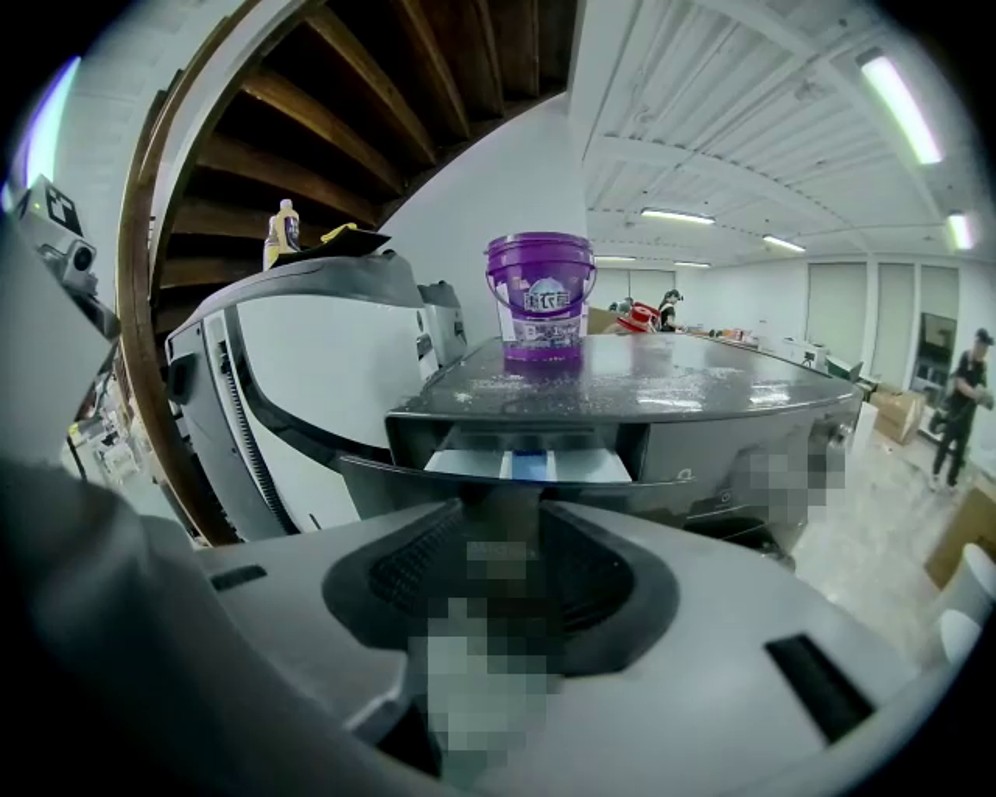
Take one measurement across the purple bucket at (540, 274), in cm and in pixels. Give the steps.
Physical size ~ 13.6 cm
Edges: (495, 296), (587, 296)
Apparent size = 587 - 495 = 92 px
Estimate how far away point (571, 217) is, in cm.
139.4
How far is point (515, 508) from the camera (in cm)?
11.7
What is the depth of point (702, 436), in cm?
14.2
